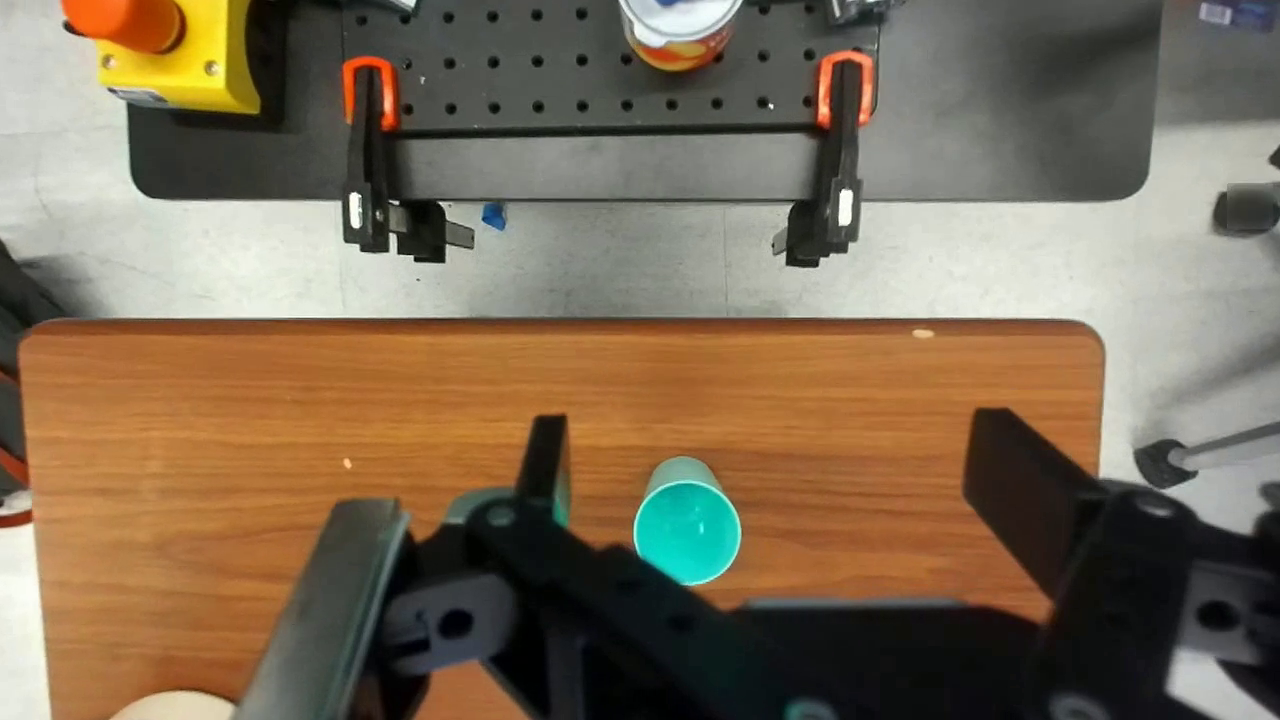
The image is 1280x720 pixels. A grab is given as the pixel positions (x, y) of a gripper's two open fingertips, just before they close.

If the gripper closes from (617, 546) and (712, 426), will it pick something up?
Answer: Yes

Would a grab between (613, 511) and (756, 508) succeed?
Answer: Yes

